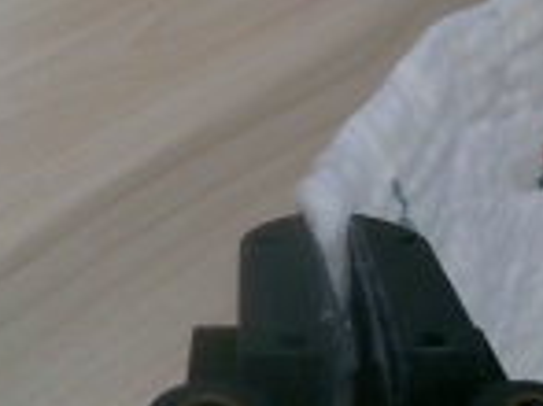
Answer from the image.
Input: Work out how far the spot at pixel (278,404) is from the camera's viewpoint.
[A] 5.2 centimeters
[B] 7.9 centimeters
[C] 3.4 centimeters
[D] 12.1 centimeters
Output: [B] 7.9 centimeters
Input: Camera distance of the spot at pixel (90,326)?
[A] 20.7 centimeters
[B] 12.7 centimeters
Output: [A] 20.7 centimeters
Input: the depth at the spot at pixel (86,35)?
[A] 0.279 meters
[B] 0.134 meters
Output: [A] 0.279 meters
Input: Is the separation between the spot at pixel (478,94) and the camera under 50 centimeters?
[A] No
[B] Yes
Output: [B] Yes
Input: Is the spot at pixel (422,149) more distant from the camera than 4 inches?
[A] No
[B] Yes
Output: [B] Yes
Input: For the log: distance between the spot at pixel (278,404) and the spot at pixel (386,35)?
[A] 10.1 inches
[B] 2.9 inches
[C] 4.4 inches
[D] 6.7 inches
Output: [A] 10.1 inches
